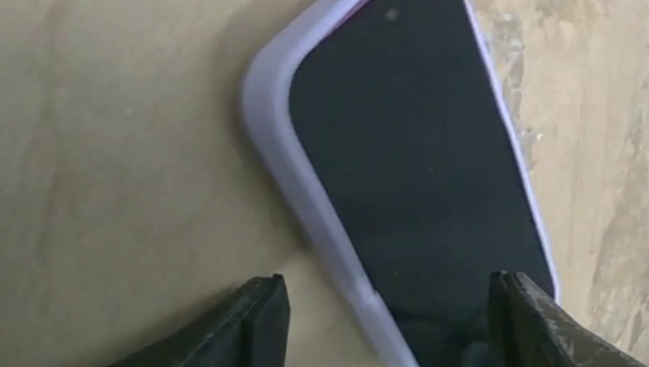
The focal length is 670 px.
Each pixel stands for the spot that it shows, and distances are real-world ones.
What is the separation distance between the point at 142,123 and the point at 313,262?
0.056 metres

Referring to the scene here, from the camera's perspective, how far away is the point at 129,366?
0.097 metres

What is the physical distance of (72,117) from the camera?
0.124m

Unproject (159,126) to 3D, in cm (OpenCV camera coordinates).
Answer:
(-3.1, -1.1, 13.6)

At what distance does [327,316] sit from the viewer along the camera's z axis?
0.173 m

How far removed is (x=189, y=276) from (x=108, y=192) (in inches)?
1.00

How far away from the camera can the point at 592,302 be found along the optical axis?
0.288 m

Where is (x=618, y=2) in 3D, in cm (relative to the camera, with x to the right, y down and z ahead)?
(12.7, -7.9, 27.3)

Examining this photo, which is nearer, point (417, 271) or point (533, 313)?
point (533, 313)

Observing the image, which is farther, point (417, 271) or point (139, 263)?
point (417, 271)

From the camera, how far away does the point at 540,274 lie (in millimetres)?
223

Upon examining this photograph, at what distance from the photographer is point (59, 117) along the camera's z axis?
4.85 inches

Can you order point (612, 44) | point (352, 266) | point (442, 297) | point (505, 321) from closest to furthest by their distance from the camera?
point (505, 321) < point (352, 266) < point (442, 297) < point (612, 44)

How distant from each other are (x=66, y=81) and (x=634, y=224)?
0.275m

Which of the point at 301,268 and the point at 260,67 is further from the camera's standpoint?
the point at 301,268

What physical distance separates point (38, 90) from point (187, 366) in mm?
56

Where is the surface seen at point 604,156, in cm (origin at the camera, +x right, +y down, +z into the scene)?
(12.3, -1.2, 27.9)

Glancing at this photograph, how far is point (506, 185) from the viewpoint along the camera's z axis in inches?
7.87

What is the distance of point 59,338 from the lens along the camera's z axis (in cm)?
12.8

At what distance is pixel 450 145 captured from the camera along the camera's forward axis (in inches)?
7.03

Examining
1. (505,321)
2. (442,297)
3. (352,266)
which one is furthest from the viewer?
(442,297)

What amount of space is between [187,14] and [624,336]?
27.8cm

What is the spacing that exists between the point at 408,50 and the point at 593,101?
13.7 cm
